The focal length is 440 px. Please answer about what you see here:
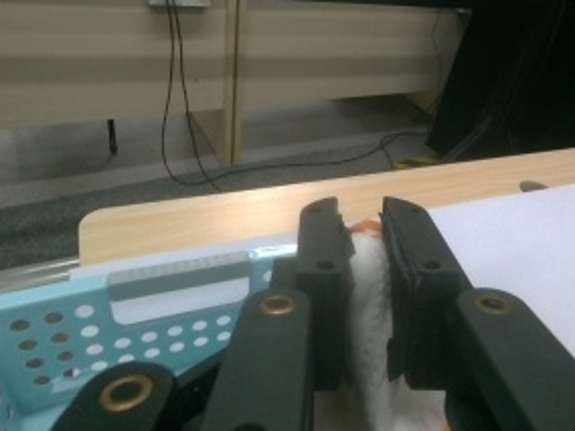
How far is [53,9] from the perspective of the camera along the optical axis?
1110 millimetres

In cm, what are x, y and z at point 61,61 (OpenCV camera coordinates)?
(-59.2, -40.6, 119.1)

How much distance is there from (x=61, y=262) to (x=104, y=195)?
1.019 ft

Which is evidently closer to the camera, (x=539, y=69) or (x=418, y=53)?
(x=539, y=69)

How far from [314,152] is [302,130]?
7.17 inches

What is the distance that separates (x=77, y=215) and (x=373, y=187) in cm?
110.4

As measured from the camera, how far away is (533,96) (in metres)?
1.43

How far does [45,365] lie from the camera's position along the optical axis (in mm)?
254

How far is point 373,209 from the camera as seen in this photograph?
492mm

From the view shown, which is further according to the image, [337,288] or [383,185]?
[383,185]

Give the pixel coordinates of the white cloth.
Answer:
[369, 314]

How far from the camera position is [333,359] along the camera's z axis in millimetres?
75

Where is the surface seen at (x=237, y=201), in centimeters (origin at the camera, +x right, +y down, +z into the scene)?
(-5.2, -1.5, 47.5)

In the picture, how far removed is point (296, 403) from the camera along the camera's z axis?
0.162ft

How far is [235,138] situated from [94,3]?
24.68 inches

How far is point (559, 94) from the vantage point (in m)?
1.32

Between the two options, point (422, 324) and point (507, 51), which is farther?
point (507, 51)

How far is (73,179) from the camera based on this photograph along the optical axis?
1492 millimetres
